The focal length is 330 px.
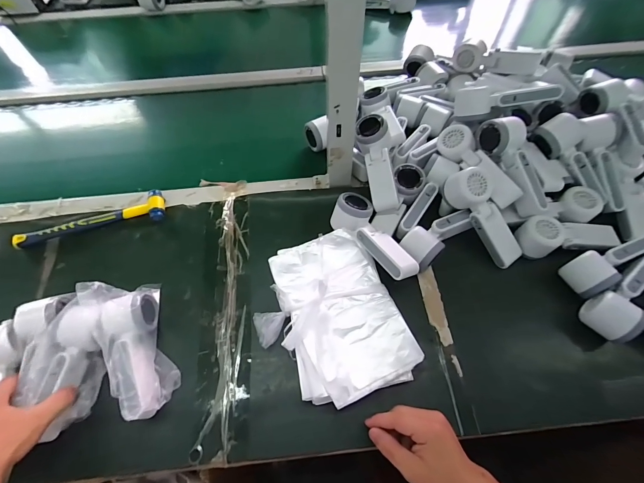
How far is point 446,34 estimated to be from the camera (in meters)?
1.501

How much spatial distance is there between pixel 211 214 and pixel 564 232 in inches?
22.47

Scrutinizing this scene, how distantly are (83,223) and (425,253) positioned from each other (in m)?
0.572

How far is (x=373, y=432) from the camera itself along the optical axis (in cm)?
38.8

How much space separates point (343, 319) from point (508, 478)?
0.706 metres

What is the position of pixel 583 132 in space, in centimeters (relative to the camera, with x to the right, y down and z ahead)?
(42.0, -17.5, 52.2)

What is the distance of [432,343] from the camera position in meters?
0.476

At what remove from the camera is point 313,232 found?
546 millimetres

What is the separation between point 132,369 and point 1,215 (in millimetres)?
433

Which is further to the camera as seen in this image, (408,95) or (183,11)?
(183,11)

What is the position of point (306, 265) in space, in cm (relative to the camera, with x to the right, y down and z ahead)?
(-2.3, 3.5, 47.9)

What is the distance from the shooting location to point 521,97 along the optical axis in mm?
547

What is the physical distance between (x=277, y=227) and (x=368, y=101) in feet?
1.067

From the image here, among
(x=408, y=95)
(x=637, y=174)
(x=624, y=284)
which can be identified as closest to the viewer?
(x=624, y=284)

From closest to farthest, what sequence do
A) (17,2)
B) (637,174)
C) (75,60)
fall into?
(637,174) < (17,2) < (75,60)

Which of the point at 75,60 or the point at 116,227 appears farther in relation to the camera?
the point at 75,60

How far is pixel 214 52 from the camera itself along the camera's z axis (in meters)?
1.081

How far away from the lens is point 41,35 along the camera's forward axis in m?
0.957

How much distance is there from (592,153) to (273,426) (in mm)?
656

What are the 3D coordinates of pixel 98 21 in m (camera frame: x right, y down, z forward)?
(-0.678, -0.667, 0.989)

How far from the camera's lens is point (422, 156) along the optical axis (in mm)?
596

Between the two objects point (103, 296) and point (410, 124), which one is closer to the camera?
point (103, 296)

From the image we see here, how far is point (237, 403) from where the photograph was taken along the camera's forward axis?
435mm
